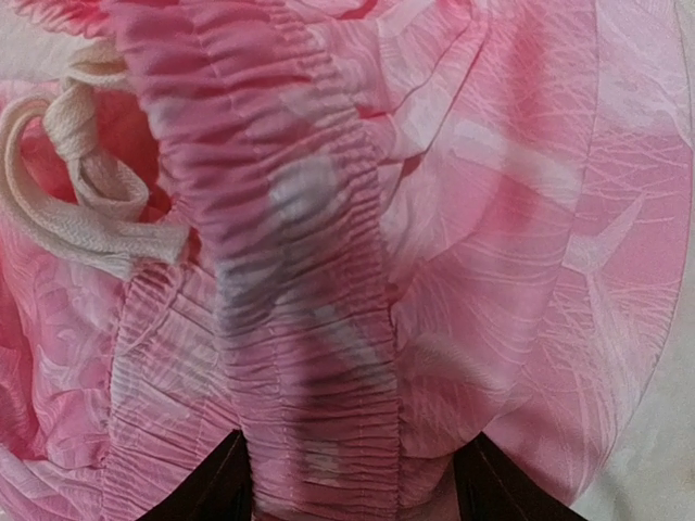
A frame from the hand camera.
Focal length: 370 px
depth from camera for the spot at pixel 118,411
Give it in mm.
Estimated at 83 millimeters.
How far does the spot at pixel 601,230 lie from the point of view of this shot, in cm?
9.4 centimeters from the camera.
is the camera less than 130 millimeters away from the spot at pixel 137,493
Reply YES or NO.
YES
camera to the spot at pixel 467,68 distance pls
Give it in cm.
It's 8.4 centimeters away.
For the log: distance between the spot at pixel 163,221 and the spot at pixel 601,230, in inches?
Somewhere around 4.7 inches.
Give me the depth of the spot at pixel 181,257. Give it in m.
Estimated at 0.080 meters.
